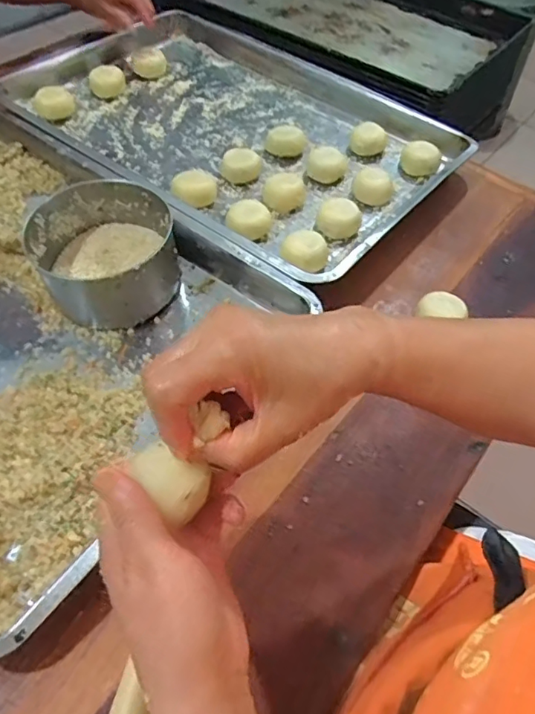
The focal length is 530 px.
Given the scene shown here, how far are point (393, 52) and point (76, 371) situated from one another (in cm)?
81.6

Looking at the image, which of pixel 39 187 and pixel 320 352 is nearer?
pixel 320 352

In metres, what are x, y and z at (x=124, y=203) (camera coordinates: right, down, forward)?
(-0.153, -0.165, 0.566)

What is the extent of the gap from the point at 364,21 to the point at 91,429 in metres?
0.95

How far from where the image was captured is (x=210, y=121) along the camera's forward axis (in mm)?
782

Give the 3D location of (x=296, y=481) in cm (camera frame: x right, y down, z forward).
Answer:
(2.6, 10.9, 46.3)

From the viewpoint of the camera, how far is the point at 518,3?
1.57 m

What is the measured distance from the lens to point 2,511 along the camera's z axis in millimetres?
423

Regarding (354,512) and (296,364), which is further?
(354,512)

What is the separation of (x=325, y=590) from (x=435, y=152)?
582 mm

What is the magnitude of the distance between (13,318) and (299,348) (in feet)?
1.28

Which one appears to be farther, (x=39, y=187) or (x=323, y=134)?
(x=323, y=134)

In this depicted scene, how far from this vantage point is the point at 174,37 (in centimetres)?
89.4

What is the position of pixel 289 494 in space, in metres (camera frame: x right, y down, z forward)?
(0.019, 0.119, 0.455)

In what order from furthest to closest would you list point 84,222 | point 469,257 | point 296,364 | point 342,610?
point 469,257 > point 84,222 > point 342,610 > point 296,364

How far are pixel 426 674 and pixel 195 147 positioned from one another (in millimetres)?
672

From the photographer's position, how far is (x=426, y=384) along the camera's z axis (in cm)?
31.1

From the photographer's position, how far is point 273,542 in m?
0.43

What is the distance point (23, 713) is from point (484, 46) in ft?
3.85

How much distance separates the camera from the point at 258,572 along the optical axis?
41.7 cm

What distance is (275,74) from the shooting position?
2.778ft

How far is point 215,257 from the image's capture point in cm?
56.0

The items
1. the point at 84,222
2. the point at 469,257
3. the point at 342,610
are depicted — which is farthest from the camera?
the point at 469,257
